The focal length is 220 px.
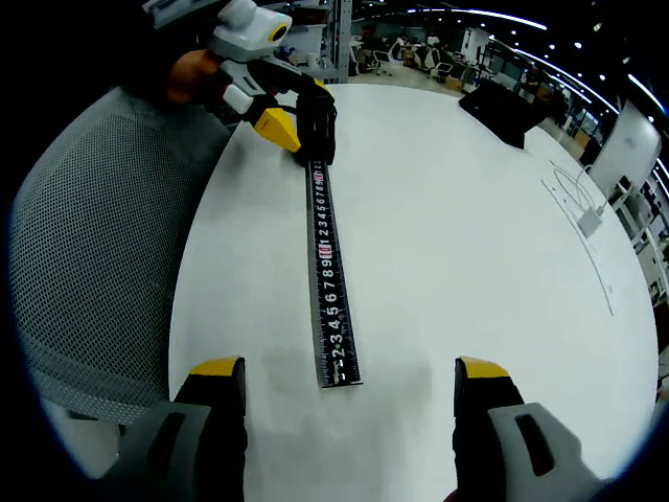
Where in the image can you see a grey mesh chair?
[95, 283]

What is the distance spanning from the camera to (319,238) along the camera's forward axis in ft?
0.597

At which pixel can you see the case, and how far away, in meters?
(316, 119), 0.209 meters

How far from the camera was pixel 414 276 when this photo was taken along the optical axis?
178 millimetres

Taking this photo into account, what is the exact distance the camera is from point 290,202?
0.220 meters

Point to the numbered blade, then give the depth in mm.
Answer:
(329, 272), 165 mm

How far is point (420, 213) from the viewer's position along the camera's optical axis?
216 mm

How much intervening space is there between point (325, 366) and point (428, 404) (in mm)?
80

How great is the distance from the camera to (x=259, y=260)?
0.182 meters

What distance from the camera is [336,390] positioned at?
130 mm

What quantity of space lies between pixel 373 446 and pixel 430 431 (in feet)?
0.136

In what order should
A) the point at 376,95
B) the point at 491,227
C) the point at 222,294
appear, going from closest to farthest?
the point at 222,294, the point at 491,227, the point at 376,95

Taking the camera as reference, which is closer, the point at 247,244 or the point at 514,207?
the point at 247,244

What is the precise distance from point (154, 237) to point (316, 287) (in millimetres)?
190

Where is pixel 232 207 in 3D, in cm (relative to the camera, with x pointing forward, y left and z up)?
(21.7, 12.1, 5.3)

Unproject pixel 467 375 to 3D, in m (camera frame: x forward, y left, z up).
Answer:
(0.082, -0.059, -0.056)

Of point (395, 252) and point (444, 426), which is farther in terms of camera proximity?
point (395, 252)

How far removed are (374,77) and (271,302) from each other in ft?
13.841

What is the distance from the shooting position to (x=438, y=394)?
12.7 centimetres

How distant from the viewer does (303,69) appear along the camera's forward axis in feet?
2.587
